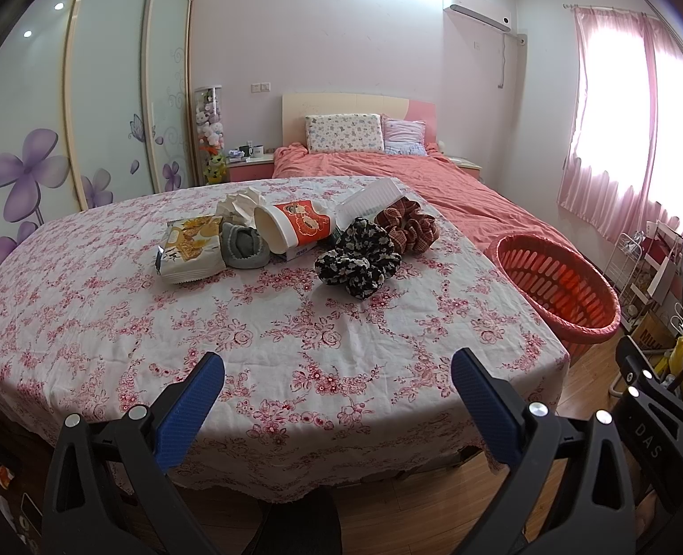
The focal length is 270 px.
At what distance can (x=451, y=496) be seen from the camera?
0.620m

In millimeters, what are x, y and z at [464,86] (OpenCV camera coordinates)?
(1330, -2051, 2213)

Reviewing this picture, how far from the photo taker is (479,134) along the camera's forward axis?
2.554m

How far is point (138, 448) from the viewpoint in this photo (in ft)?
0.150

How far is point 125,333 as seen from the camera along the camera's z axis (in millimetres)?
206

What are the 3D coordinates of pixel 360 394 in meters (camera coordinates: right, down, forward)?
(0.014, 0.084, 0.185)

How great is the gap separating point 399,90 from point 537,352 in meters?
2.778

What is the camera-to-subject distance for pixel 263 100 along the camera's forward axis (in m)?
2.068

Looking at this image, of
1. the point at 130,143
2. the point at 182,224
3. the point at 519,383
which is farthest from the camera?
the point at 130,143

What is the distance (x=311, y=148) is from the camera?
2118 millimetres

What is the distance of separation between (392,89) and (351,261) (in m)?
2.704

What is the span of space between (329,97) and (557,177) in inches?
94.42

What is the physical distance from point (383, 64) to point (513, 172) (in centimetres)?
193.5

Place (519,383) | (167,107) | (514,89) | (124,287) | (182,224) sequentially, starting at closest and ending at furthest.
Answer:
(519,383)
(124,287)
(182,224)
(167,107)
(514,89)

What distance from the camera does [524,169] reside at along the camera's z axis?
8.039ft

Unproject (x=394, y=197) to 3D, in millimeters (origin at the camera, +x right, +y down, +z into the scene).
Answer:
(71, -106, 349)

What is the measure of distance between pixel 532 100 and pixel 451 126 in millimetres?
1116

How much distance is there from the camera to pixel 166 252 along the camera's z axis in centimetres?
27.4

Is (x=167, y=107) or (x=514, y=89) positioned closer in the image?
(x=167, y=107)

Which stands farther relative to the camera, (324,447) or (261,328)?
(261,328)

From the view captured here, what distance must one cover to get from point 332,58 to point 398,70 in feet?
2.141

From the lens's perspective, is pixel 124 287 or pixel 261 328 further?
pixel 124 287

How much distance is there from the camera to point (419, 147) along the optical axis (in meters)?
2.274
